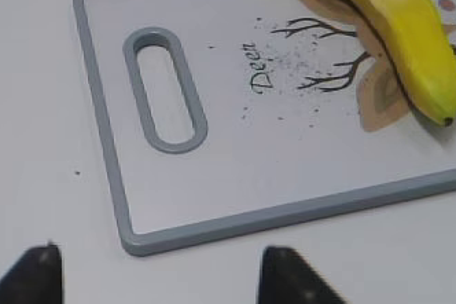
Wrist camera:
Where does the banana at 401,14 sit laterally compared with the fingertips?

right by 158 mm

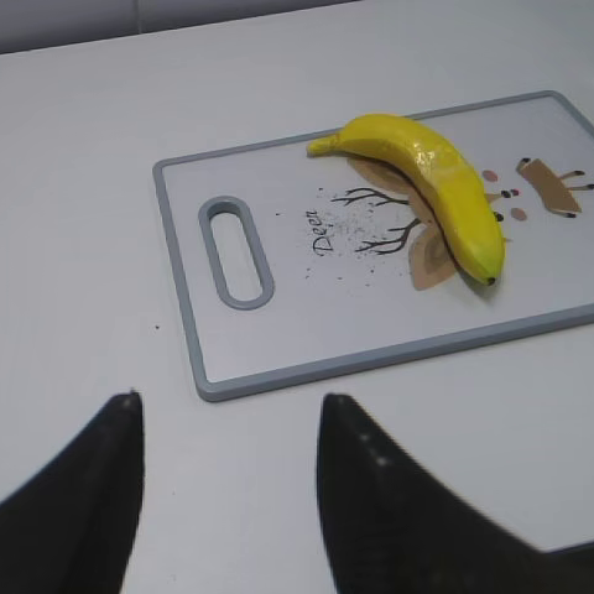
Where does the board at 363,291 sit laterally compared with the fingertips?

right by 94 mm

